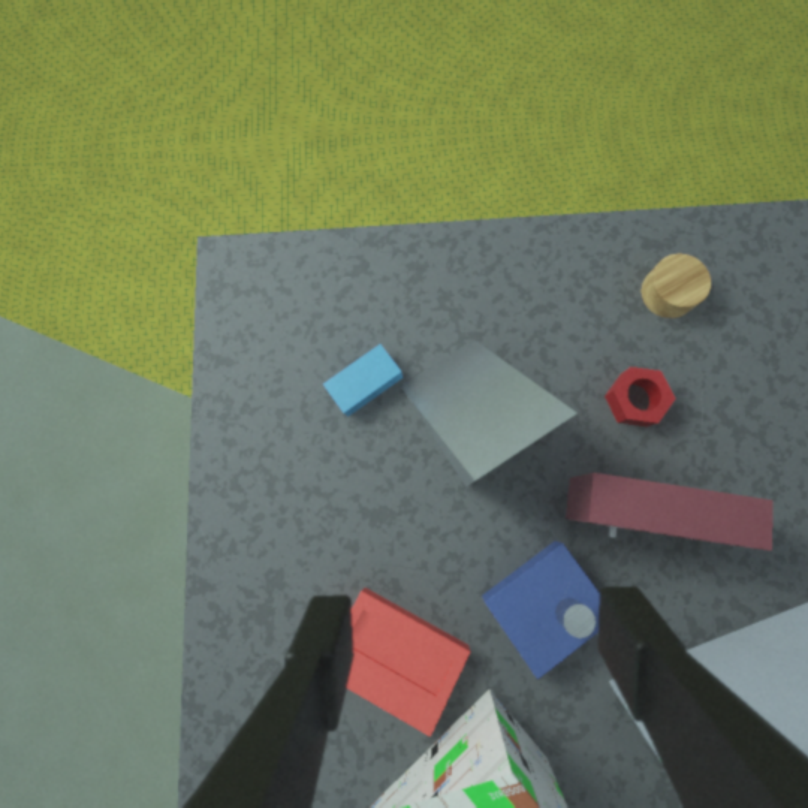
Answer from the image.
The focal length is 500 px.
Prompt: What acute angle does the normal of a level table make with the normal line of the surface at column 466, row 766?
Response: around 90°

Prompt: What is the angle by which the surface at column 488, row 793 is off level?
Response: around 43°

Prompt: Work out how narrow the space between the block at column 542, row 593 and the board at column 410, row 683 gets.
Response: around 1 inch

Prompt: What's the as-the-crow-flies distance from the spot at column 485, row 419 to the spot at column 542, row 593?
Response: around 5 inches

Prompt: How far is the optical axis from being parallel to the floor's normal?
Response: around 12°

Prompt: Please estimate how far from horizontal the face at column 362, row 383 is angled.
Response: around 0°

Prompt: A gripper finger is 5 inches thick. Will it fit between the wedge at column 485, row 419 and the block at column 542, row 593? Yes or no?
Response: no

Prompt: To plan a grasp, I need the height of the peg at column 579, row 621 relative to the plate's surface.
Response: around 1 inch

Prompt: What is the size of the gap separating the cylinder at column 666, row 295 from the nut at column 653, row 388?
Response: around 2 inches

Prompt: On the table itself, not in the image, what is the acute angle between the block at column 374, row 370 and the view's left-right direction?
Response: around 36°

